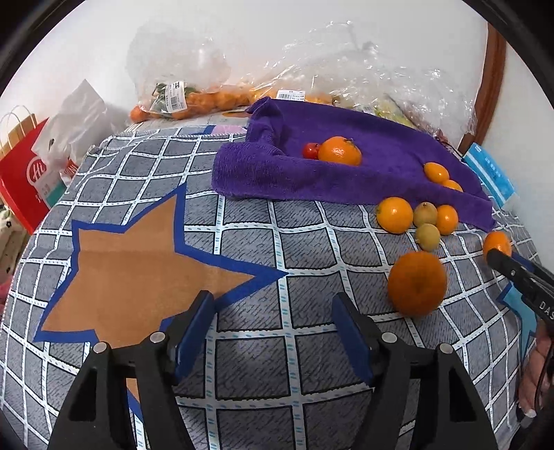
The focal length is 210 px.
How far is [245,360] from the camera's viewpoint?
0.094 m

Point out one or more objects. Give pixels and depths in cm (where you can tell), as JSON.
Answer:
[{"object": "cherry tomato", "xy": [310, 151], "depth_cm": 20.7}, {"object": "red paper bag", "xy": [25, 184]}, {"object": "big orange", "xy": [417, 283], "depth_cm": 10.2}, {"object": "purple towel", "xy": [381, 162], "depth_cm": 24.4}]

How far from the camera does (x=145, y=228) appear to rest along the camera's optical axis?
0.478 ft

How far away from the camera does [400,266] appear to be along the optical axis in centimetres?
11.1

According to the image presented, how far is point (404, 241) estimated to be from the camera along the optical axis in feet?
0.534

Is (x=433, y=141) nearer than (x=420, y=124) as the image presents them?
Yes

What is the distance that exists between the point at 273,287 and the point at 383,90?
45.8 centimetres

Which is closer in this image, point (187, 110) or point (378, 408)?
point (378, 408)

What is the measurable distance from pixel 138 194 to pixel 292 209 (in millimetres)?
148

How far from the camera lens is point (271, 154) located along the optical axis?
15.4cm

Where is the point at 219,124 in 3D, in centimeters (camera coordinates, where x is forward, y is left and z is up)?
(28.7, 8.3, 17.9)

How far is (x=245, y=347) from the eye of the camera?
0.099m

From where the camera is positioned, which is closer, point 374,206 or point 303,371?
point 303,371

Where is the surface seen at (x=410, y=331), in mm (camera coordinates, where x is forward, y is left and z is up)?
(106, -87, -58)

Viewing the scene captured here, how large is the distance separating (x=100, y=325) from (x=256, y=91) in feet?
1.422

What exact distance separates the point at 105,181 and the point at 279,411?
0.853 ft

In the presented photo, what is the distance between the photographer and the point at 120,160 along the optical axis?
0.199 metres

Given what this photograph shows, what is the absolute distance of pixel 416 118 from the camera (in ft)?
1.059
